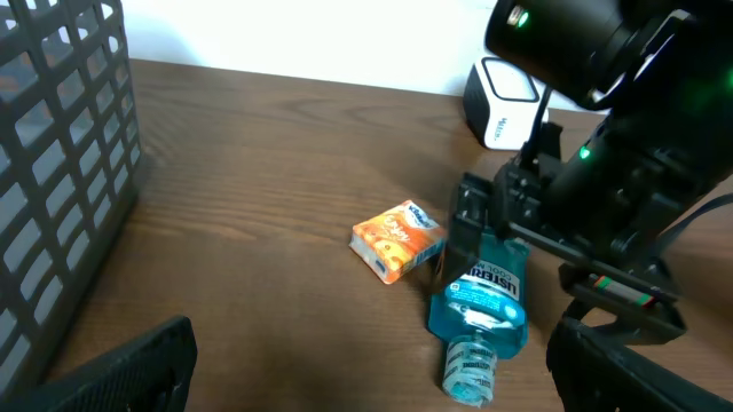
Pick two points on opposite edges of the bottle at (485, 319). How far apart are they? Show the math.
Actual span: about 6.7 cm
Opposite edges: (430, 319), (526, 320)
Span in pixels = sqrt((526 - 430)^2 + (320 - 319)^2) = 96 px
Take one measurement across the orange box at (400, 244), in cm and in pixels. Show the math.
Actual span: about 5.5 cm
Opposite edges: (380, 214), (414, 265)
Span in pixels = sqrt((414 - 380)^2 + (265 - 214)^2) = 61 px
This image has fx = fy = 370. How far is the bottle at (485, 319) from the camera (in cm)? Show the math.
Depth = focal length * actual span / span in pixels = 370 * 6.7 / 96 = 25.8 cm
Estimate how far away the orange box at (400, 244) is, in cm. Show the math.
Depth = focal length * actual span / span in pixels = 370 * 5.5 / 61 = 33.4 cm
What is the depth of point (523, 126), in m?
0.487
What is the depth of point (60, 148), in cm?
20.5
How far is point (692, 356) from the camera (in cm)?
30.5
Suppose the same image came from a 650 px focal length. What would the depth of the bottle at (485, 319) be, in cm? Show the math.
Depth = focal length * actual span / span in pixels = 650 * 6.7 / 96 = 45.4 cm
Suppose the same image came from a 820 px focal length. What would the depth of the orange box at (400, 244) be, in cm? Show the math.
Depth = focal length * actual span / span in pixels = 820 * 5.5 / 61 = 73.9 cm
